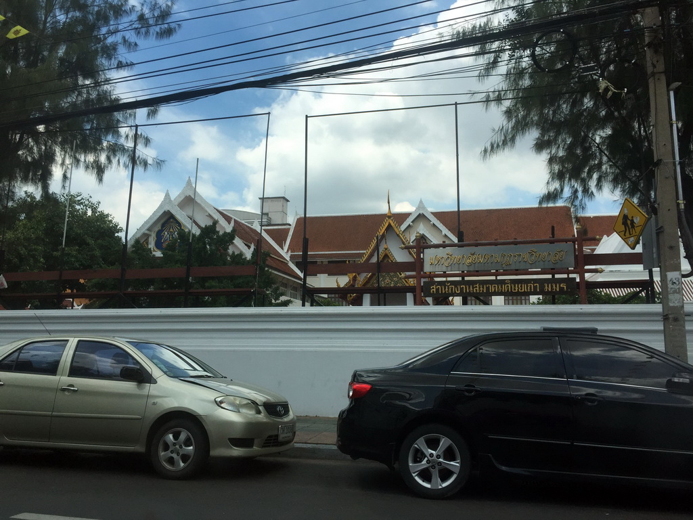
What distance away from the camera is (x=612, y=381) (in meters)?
5.48

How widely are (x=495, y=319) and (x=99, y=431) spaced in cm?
584

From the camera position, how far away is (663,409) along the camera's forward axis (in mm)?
5242

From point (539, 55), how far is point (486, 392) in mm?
8124

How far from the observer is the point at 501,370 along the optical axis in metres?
5.70

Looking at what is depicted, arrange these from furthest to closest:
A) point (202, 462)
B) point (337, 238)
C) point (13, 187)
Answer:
1. point (337, 238)
2. point (13, 187)
3. point (202, 462)

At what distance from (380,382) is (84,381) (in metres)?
3.27

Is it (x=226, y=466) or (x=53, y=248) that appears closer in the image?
(x=226, y=466)

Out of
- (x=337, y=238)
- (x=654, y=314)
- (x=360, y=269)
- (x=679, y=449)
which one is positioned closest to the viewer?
(x=679, y=449)

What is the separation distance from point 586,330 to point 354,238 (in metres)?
34.5

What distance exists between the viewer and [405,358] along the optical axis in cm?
985

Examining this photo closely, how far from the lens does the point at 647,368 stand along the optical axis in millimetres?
5484

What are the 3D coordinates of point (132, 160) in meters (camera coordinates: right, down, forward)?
(-4.39, -2.04, 12.80)

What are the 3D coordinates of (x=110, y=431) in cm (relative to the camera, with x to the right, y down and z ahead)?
(-245, 178, 645)

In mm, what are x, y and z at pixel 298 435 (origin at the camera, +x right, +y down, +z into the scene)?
(-657, 2375, 8445)

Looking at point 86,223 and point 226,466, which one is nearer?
point 226,466

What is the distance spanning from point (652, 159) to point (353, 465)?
26.5ft

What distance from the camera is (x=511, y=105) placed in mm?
12086

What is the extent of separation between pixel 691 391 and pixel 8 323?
39.3 ft

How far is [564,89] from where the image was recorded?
12.0 m

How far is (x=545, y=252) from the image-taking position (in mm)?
10148

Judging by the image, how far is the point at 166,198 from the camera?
27.8 m

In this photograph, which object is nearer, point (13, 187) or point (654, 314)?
point (654, 314)
